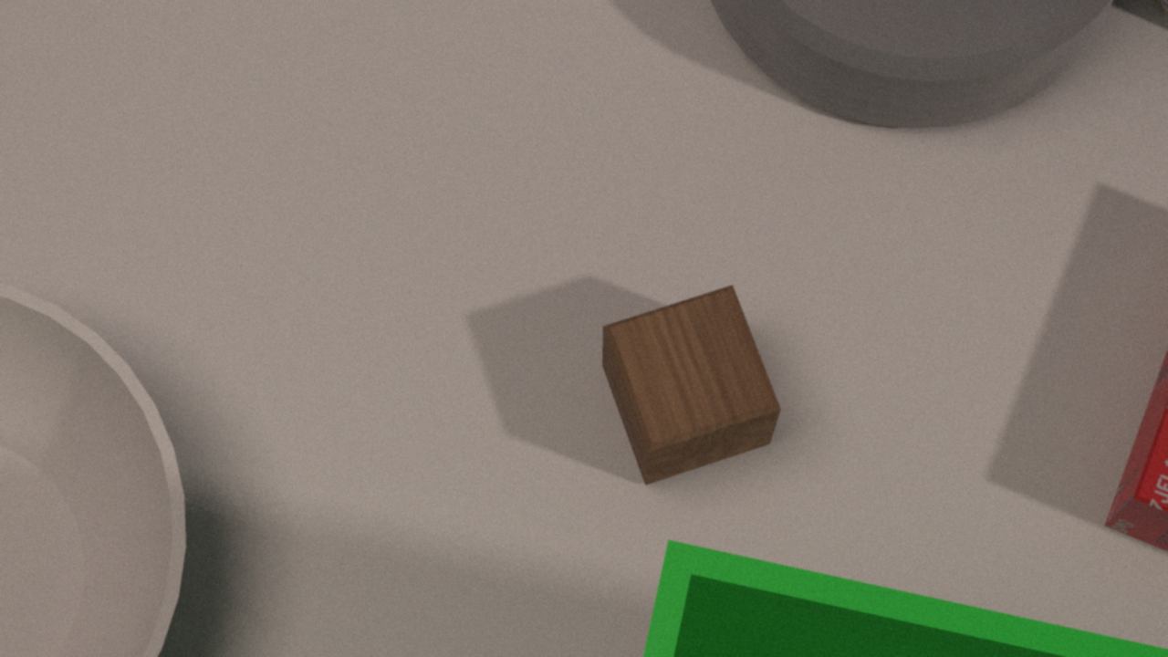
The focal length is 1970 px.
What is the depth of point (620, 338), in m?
0.455
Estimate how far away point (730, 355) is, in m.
0.454
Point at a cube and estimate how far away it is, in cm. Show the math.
Position in the image: (689, 384)
Edges: (664, 306), (716, 460)
Size in the image = √((716 − 664)² + (460 − 306)²) = 163 px
Physical size ≈ 4.0 cm
Depth = focal length × physical size ÷ size in the image = 1970 × 4.0 ÷ 163 = 48.3 cm
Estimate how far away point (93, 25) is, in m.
0.518
